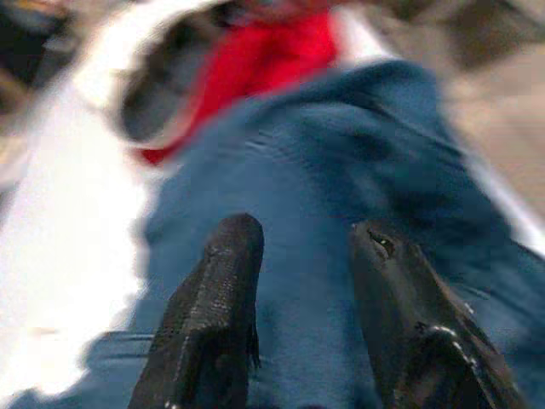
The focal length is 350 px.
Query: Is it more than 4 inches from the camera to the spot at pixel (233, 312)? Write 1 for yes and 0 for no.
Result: 0
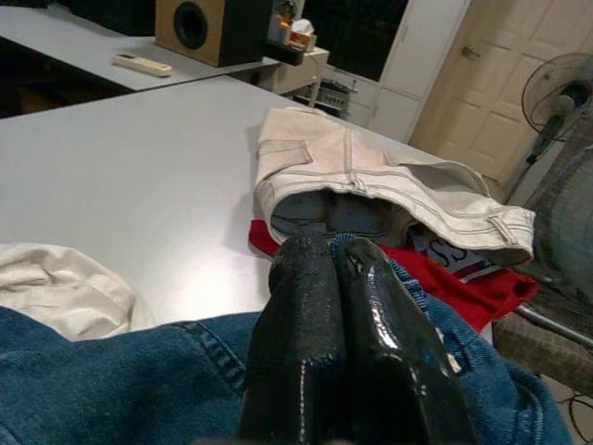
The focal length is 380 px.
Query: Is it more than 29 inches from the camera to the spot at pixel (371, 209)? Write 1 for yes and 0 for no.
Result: 0
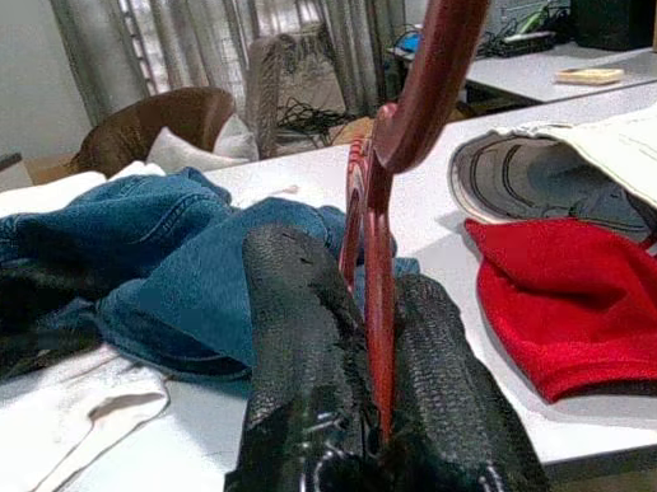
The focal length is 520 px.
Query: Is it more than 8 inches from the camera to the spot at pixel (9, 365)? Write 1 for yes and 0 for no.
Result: 1
